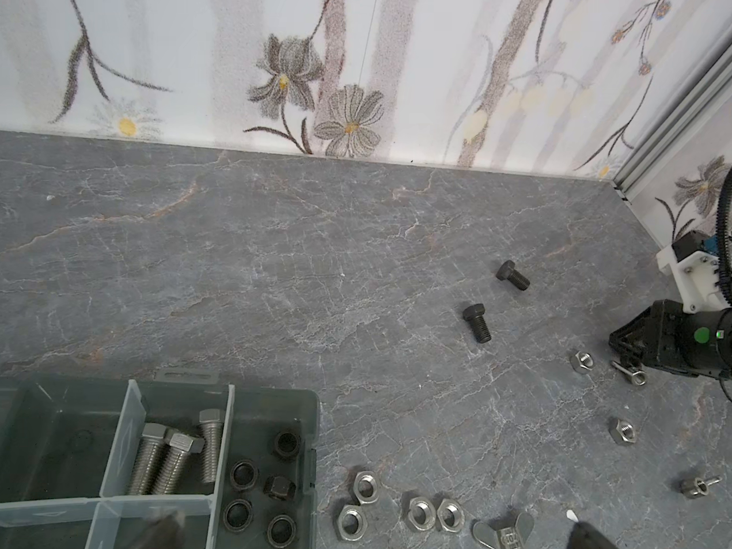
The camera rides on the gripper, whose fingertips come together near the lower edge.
How far is the silver screw located at (185,445) from my fingertips? A rough figure will do.
Answer:
~22 cm.
How far is the black nut located at (281,488) from my fingertips? A rough figure will do.
Answer:
~21 cm.
